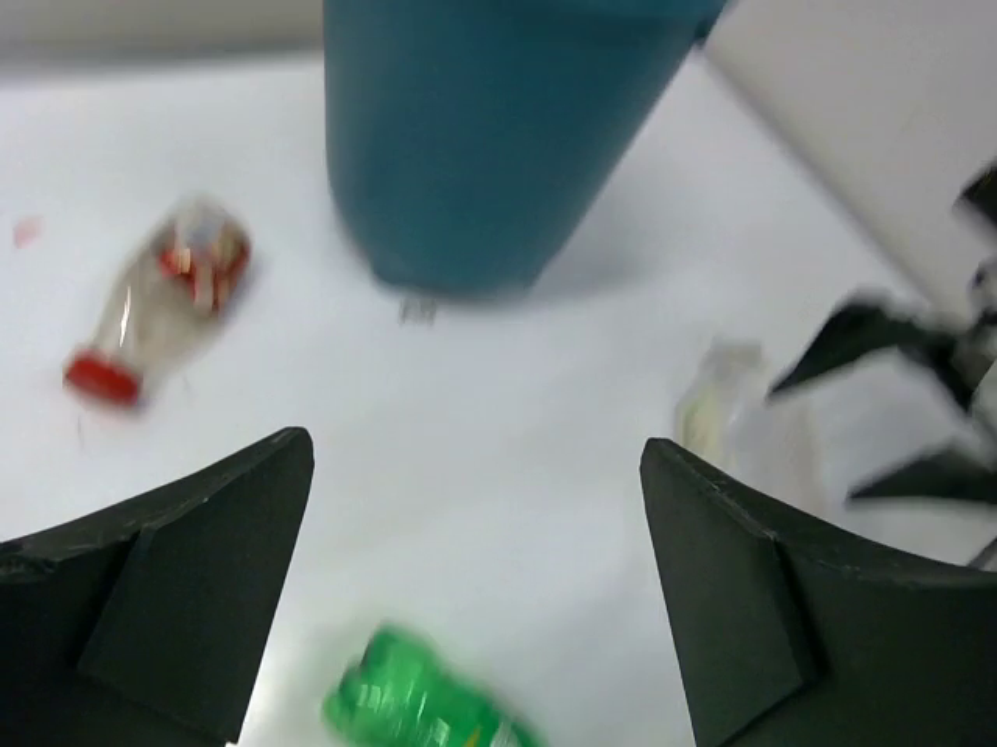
Query: To back the gripper away from the green bottle seen at <396, 699> along the image's horizontal axis, should it move left or right?
Result: Right.
Query: To reach the teal bin seen at <483, 117> in this image, which way should the green bottle seen at <396, 699> go vertically?
Result: Up.
Query: Is 0.1 m of forward travel too little to carry the fingertips to the point where they line up with the teal bin seen at <483, 117>?
Result: Yes.
